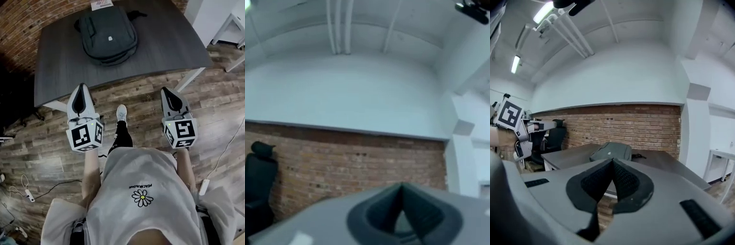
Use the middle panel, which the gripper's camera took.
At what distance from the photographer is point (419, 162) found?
0.923 m

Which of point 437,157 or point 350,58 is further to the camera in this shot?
point 350,58

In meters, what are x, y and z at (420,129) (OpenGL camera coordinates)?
(0.602, -0.067, -0.977)

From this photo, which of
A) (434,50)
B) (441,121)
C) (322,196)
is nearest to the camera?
(322,196)

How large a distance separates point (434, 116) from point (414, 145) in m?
0.500

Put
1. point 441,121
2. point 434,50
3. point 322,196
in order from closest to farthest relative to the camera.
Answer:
point 322,196 → point 441,121 → point 434,50

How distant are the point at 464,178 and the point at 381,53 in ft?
8.069

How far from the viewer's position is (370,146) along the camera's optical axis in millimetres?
1026

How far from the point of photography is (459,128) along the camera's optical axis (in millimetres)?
850

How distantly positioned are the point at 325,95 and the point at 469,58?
200.4cm

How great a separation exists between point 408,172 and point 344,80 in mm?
1371

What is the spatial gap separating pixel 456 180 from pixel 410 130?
0.835 meters

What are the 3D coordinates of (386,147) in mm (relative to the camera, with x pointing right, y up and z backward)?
(199, -270, -1019)

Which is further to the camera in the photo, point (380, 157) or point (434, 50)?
point (434, 50)

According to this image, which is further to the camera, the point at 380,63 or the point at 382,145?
the point at 380,63

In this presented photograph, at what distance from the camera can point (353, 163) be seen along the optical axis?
94.8 cm

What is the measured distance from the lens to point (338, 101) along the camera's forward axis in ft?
3.703

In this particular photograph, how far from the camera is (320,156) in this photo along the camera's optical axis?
0.979m

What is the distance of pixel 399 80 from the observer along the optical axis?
1.354 metres

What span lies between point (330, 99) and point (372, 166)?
0.867 meters

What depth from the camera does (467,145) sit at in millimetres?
798

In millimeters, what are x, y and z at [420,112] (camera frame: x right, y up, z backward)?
(662, 144, -1089)

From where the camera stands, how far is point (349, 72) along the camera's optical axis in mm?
1376
